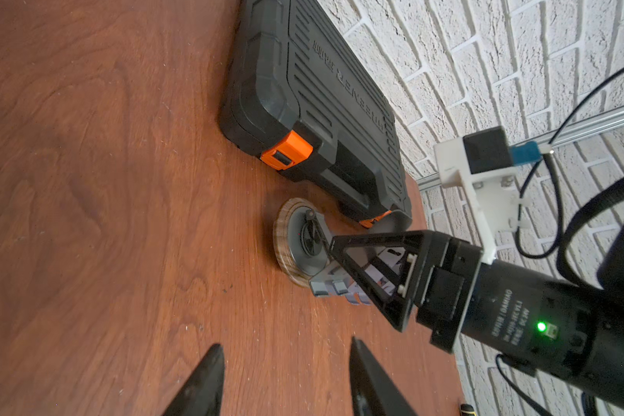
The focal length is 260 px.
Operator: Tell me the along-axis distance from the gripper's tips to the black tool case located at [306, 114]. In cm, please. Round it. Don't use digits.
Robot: twenty-three centimetres
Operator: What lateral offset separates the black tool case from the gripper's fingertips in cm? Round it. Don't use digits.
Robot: right: two centimetres
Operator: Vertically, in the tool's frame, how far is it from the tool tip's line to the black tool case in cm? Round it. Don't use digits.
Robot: up: four centimetres
